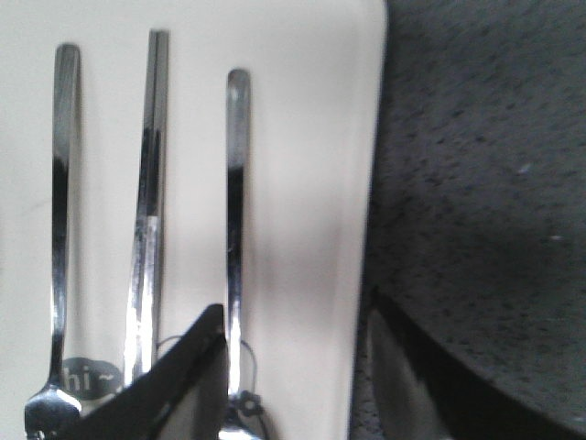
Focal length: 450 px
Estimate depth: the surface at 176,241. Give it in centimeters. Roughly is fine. I'd estimate 19 cm.
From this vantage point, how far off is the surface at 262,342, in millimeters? Maybe 191 mm.
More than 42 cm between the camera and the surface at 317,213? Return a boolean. false
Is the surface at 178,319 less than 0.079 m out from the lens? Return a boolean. false
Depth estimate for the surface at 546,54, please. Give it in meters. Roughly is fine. It's about 0.19 m away.
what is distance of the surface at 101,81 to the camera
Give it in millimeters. The camera is 193 mm from the surface at 101,81.
